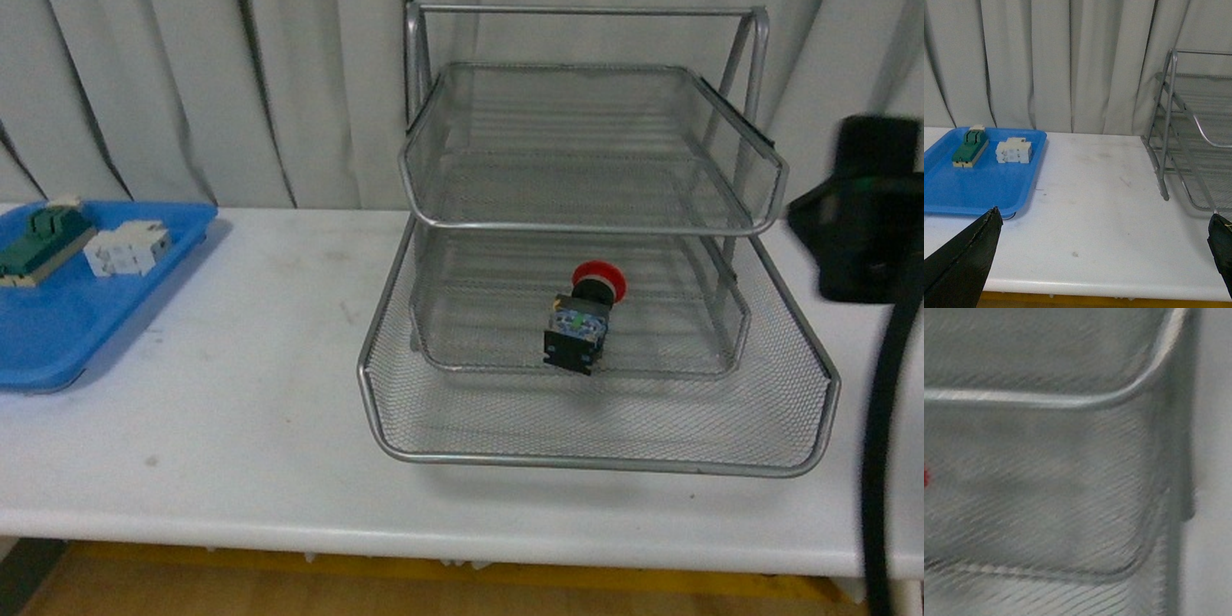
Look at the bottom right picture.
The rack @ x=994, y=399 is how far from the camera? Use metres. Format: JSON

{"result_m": 0.202}

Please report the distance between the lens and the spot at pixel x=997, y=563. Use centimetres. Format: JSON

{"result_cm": 33.1}

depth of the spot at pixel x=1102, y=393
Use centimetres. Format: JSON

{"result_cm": 19.5}

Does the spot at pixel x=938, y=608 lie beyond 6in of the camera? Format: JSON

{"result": true}

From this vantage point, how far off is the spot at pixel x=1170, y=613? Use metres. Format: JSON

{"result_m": 0.196}

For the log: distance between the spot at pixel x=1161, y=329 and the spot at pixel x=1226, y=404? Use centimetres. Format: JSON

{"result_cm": 21.1}

